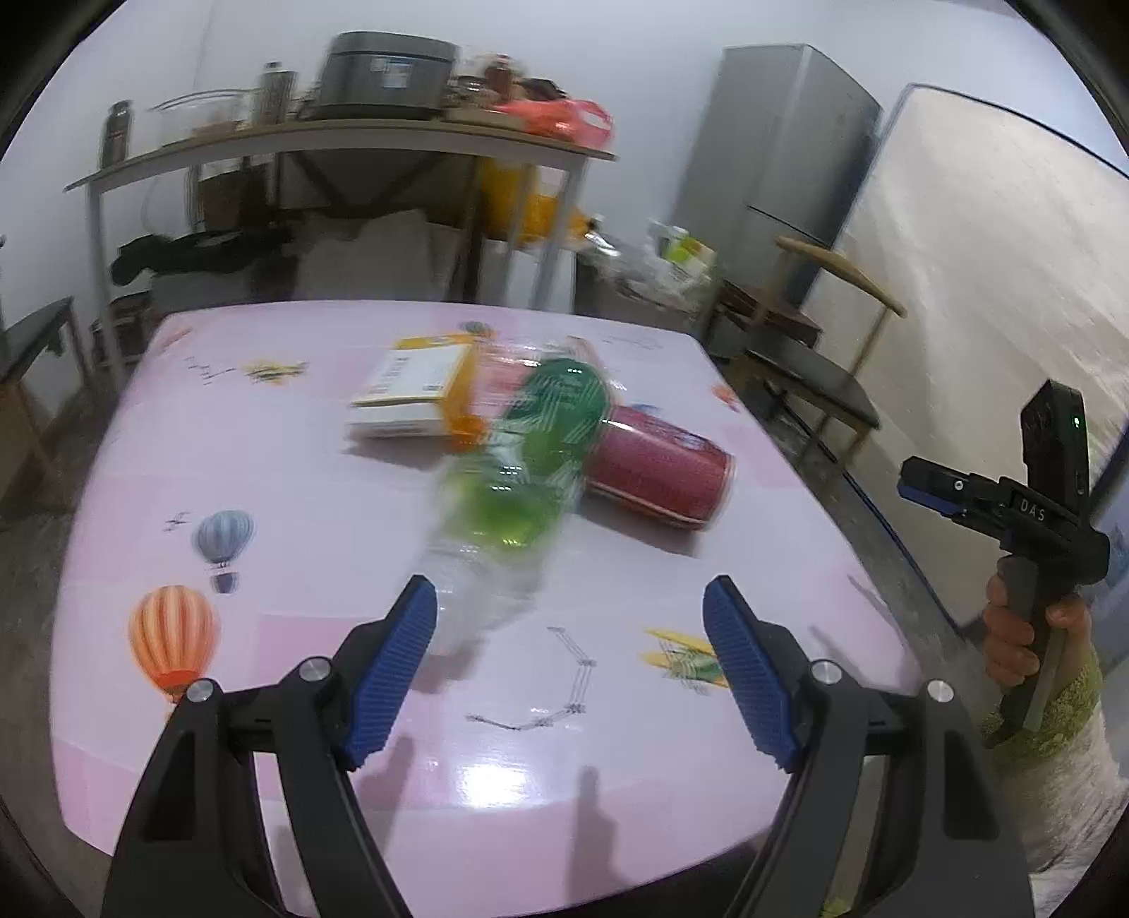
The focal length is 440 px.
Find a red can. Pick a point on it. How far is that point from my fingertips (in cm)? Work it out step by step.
Where the fingertips would meet: at (563, 588), depth ≈ 13.1 cm
Red can: at (668, 473), depth ≈ 25.9 cm
Ahead = object depth − fingertip depth = 25.9 − 13.1 = 12.8 cm
Right of the fingertips ≈ 6.4 cm
Down from the fingertips ≈ -3.6 cm
Distance = √(ahead² + right² + down²) = √(12.8² + 6.4² + (-3.6)²) = 14.8 cm
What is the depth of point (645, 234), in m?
1.96
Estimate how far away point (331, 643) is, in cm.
17.8
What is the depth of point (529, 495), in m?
0.21
